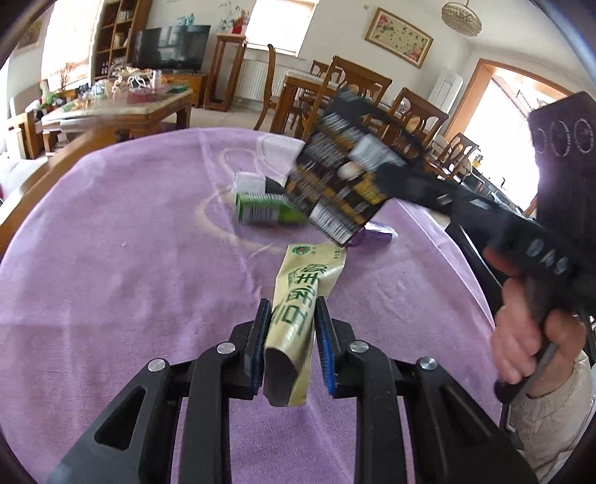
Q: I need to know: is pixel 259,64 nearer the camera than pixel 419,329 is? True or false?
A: False.
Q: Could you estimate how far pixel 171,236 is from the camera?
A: 16.7 centimeters.
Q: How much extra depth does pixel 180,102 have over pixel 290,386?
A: 136.3 centimeters.
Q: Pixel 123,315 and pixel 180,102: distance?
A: 200.5 centimeters.
